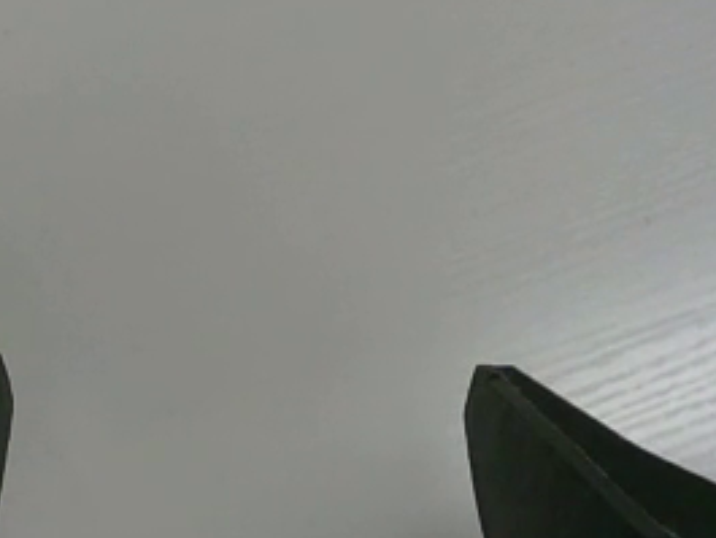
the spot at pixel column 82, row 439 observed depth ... 400 millimetres
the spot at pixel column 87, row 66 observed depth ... 431 millimetres
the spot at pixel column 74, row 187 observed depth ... 421 millimetres
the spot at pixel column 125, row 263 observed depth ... 410 millimetres
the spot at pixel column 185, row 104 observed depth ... 418 millimetres
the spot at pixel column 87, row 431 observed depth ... 400 millimetres
